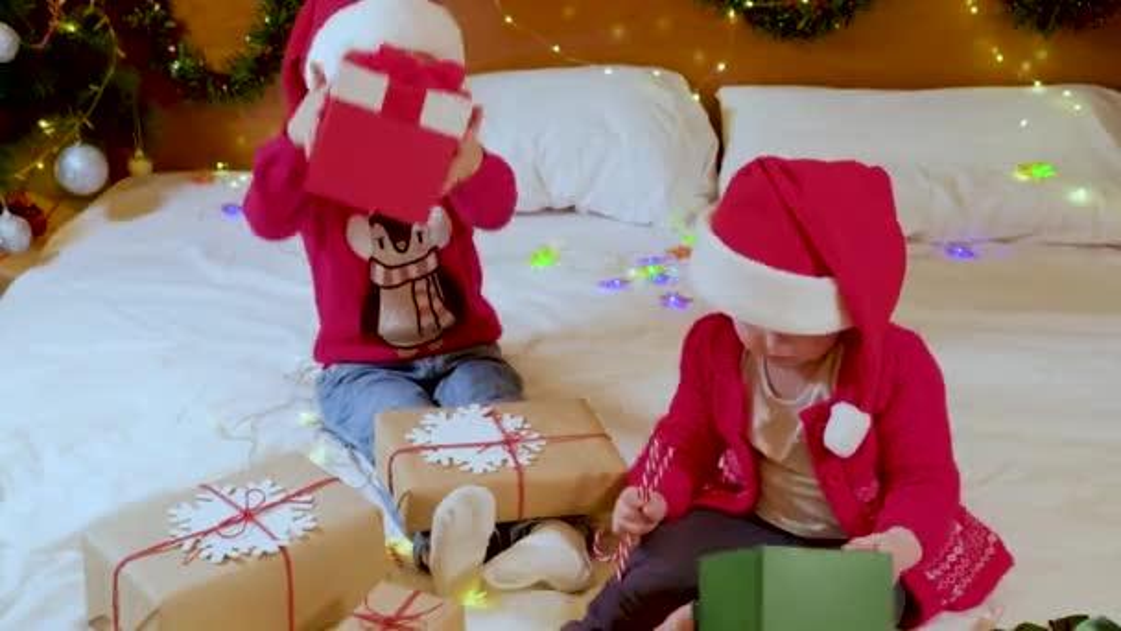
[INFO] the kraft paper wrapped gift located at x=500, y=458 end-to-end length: 0.30 meters
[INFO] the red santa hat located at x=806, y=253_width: 0.22 meters
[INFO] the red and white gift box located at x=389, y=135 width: 0.18 meters
